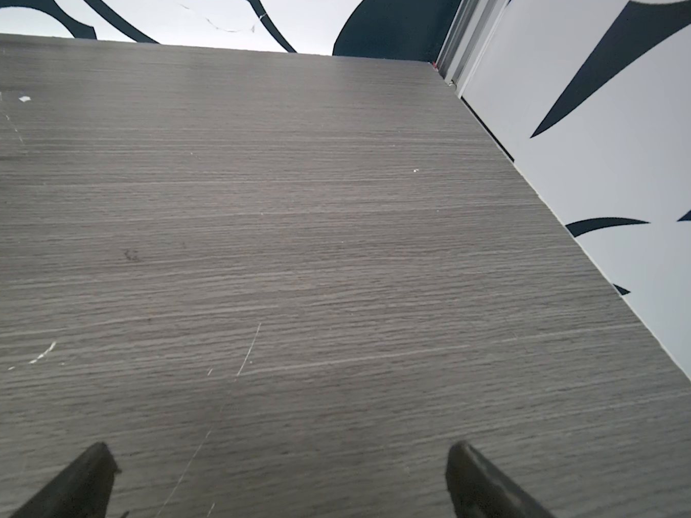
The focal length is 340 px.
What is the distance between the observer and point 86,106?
0.240 meters

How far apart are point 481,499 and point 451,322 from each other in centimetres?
12.7

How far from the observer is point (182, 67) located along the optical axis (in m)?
0.306

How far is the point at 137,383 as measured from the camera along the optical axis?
137 mm

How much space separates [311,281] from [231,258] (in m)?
0.048

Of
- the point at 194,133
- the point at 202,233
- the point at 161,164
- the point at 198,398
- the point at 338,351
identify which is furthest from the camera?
the point at 194,133

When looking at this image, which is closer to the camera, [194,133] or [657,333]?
[194,133]

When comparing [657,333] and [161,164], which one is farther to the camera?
[657,333]

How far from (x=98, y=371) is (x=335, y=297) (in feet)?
0.399

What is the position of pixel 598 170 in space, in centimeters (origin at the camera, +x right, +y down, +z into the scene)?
(21.1, -7.1, 34.3)

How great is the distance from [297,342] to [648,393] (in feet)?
0.627

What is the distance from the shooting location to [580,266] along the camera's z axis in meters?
0.268

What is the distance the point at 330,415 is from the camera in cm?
15.5

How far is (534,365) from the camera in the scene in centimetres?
20.6

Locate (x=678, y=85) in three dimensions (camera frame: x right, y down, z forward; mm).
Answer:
(229, -115, 295)

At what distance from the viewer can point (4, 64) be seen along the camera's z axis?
0.245 metres

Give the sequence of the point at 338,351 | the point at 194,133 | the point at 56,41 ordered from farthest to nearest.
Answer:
the point at 56,41, the point at 194,133, the point at 338,351

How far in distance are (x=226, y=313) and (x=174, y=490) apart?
75 millimetres

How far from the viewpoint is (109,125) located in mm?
232

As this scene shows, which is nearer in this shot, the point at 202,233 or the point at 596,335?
the point at 202,233

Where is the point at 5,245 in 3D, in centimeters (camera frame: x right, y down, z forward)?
(-18.3, -0.7, 15.4)

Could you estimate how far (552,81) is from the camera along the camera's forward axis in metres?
0.379

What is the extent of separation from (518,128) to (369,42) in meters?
0.194
